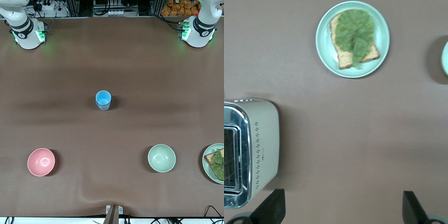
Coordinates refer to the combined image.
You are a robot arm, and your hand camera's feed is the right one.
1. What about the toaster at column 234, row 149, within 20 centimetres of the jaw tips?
No.
